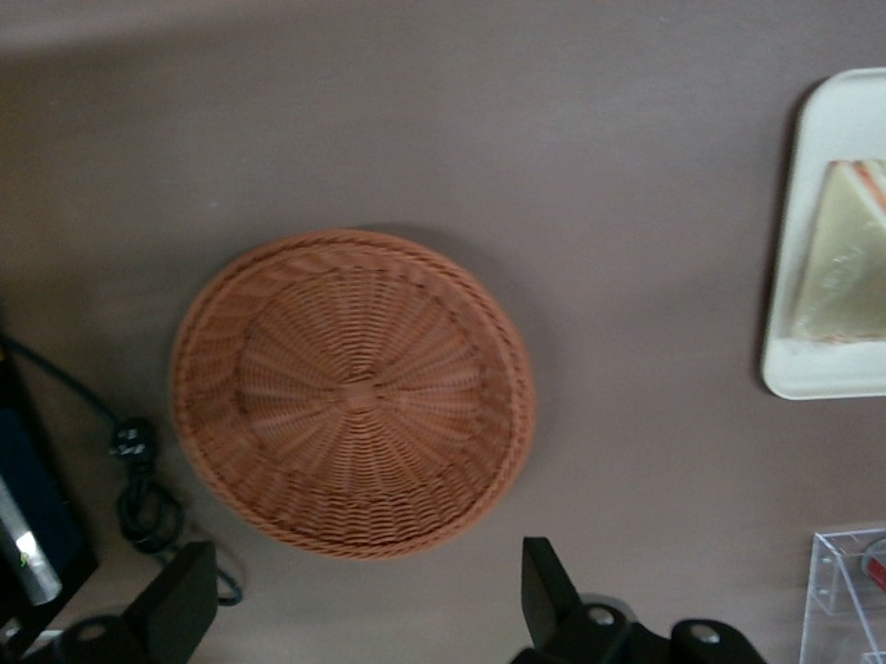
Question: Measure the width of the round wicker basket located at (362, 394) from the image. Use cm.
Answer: 28.9 centimetres

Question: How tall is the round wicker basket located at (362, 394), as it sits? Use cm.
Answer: 5.6 centimetres

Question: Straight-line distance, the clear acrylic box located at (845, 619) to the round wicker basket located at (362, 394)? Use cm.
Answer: 56.2 centimetres

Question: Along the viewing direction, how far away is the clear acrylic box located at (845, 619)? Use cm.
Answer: 56.7 centimetres

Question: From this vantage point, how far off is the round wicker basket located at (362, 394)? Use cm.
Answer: 47.2 centimetres

